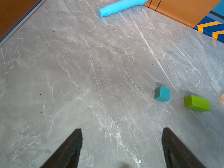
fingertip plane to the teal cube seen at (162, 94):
18.8 centimeters.
